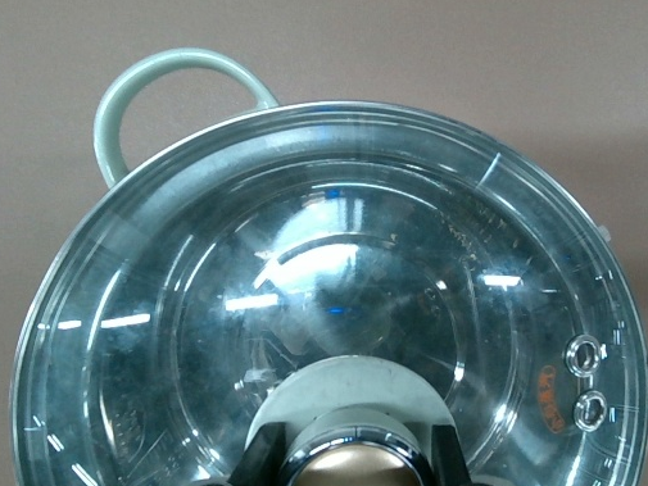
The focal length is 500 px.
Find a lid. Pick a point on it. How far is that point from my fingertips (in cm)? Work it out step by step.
Where the fingertips would meet: pixel (356, 452), depth ≈ 16.4 cm
Lid: pixel (297, 236), depth ≈ 21.9 cm
Forward = object depth − fingertip depth = 21.9 − 16.4 = 5.5 cm
Right of the fingertips ≈ -2.9 cm
Down from the fingertips ≈ -7.5 cm
Distance = √(forward² + right² + down²) = √(5.5² + (-2.9)² + (-7.5)²) = 9.7 cm
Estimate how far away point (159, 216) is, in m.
0.19
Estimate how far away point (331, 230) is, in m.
0.22
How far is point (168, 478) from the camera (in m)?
0.21
